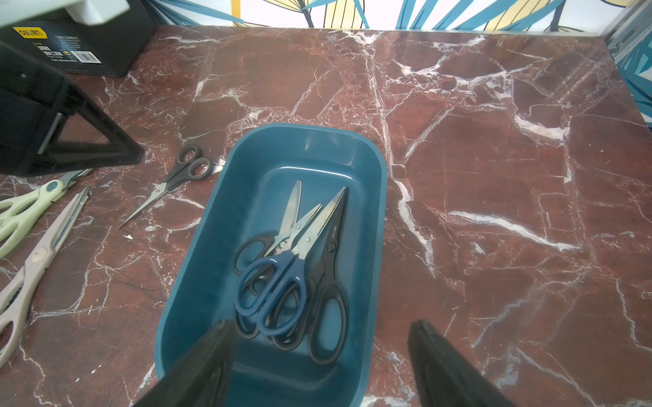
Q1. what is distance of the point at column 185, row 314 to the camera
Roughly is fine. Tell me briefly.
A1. 199 mm from the camera.

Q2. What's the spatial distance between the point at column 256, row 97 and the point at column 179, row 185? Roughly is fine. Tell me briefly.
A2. Roughly 172 mm in a straight line.

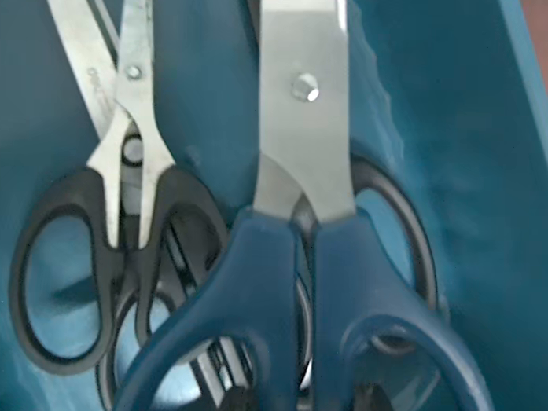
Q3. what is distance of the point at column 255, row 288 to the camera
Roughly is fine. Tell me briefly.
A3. 88 mm from the camera.

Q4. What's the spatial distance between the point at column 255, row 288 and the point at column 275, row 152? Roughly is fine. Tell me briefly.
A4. Roughly 20 mm in a straight line.

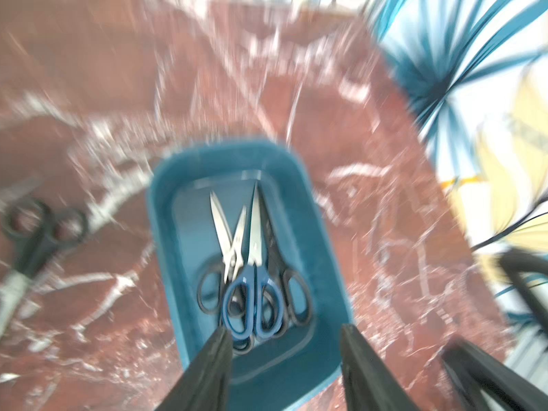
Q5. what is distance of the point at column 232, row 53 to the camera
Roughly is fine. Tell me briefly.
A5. 366 mm from the camera.

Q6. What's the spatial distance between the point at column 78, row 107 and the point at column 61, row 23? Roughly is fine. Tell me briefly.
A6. Roughly 111 mm in a straight line.

